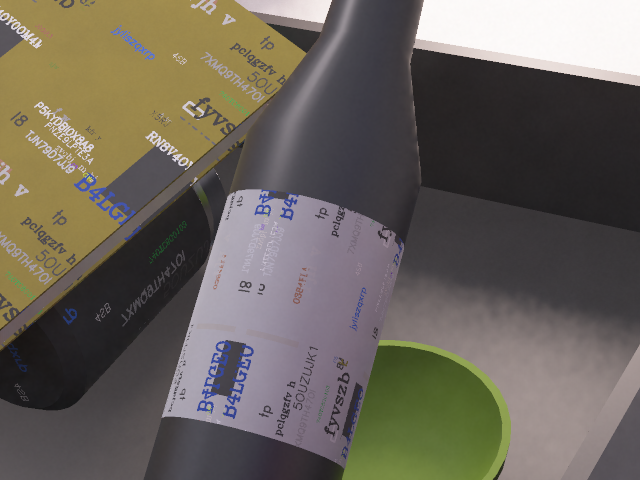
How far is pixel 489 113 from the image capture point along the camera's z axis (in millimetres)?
689

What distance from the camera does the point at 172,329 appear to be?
2.215ft

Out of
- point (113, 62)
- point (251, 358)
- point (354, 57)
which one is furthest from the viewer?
point (113, 62)

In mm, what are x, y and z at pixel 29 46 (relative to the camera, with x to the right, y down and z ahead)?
(-113, -75, 640)

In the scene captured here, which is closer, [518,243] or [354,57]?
[354,57]

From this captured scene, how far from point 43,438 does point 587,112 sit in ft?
0.823

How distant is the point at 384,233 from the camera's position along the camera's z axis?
1.701 feet

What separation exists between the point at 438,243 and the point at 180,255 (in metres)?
0.115

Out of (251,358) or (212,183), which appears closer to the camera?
(251,358)

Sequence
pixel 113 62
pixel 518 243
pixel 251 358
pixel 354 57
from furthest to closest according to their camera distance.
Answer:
pixel 518 243 → pixel 113 62 → pixel 354 57 → pixel 251 358

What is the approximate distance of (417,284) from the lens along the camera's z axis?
678 millimetres

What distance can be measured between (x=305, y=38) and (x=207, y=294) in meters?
0.227

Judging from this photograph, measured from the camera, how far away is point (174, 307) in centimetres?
68.7

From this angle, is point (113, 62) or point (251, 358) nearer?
point (251, 358)

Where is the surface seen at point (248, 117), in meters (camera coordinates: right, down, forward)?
(-0.027, -0.046, 0.613)

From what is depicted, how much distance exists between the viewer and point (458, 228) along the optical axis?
2.312 feet

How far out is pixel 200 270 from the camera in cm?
70.5

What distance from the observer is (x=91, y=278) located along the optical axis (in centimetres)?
61.4

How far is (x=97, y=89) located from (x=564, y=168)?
19.8cm

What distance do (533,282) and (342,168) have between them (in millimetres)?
179

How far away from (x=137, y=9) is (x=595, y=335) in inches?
8.62

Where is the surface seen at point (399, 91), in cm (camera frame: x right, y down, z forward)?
(2.6, -4.8, 53.5)

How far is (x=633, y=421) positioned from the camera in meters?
0.509
